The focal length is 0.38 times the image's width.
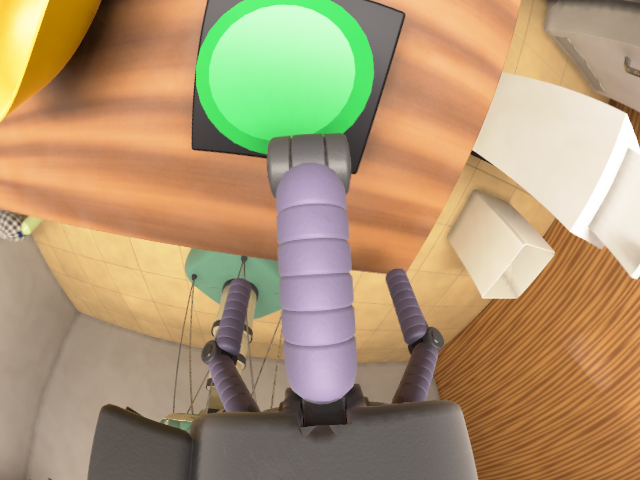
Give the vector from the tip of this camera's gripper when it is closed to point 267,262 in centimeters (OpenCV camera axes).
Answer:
(-22.1, 9.2, 88.7)

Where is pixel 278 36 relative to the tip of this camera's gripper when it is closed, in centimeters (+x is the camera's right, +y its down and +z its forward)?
(-1.1, -6.6, -7.6)

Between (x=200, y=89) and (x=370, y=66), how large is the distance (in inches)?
2.37

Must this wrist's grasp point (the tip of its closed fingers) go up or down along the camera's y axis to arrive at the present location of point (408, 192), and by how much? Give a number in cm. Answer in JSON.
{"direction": "up", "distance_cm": 3.4}

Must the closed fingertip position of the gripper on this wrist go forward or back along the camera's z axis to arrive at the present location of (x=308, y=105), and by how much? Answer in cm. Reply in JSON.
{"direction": "back", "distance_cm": 6.1}

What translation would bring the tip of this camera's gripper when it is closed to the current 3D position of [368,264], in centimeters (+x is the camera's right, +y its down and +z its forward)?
(4.0, 1.6, 5.7)

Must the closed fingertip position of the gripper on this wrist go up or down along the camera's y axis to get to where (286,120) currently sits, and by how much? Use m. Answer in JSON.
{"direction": "up", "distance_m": 0.043}

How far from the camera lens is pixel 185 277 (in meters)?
1.318

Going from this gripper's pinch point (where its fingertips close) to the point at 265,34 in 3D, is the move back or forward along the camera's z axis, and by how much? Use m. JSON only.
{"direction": "back", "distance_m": 0.077}

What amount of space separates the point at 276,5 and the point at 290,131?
0.146ft

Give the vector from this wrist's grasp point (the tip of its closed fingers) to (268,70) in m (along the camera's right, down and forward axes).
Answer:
(-0.014, -0.057, -0.069)

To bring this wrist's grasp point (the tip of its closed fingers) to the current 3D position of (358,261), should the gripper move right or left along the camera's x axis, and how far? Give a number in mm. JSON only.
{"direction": "right", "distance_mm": 32}

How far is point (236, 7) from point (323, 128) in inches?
2.16

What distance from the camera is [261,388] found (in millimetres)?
1801

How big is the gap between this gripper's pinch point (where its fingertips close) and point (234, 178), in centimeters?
6.4

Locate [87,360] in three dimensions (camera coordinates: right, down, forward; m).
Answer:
(-2.201, 1.141, 1.360)

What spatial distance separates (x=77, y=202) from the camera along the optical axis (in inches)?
5.26

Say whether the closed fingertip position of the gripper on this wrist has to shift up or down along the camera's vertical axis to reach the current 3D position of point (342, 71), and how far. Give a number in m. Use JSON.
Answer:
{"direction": "up", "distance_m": 0.057}

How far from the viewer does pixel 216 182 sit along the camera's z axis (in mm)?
139

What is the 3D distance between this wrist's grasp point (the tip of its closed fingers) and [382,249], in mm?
69
